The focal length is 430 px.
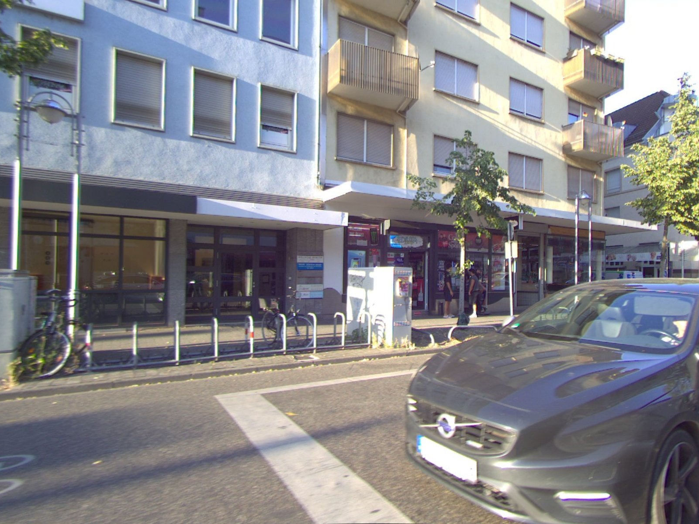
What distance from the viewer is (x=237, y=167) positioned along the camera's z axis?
40.8ft

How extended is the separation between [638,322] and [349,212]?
403 inches

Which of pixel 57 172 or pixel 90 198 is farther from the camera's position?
pixel 57 172

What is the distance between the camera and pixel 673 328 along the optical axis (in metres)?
3.58

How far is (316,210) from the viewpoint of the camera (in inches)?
467

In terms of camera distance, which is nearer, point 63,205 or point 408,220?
point 63,205

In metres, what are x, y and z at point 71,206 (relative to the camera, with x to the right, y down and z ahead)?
(-6.12, -1.19, 9.98)

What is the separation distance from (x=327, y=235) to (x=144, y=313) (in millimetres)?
5504

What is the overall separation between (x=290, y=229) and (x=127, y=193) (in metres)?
4.87

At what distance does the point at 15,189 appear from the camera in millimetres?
7940

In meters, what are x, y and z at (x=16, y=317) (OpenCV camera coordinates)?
(-4.94, 0.80, 6.78)

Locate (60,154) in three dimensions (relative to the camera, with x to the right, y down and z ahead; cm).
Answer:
(-670, -242, 1057)

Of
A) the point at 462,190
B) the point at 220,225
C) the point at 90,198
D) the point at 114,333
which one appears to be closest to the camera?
the point at 90,198

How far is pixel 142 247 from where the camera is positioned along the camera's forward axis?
15.7 m

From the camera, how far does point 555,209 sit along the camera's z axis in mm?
16207

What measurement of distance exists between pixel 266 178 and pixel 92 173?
4223mm

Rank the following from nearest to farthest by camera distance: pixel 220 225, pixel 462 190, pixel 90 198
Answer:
pixel 90 198 → pixel 462 190 → pixel 220 225

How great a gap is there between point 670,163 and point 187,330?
669 inches

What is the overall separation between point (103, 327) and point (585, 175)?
20.6 meters

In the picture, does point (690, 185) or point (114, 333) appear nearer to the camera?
point (114, 333)

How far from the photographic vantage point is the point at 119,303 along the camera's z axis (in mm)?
11126

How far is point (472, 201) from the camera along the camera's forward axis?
10.1m

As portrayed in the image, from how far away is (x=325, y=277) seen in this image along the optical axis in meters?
13.7
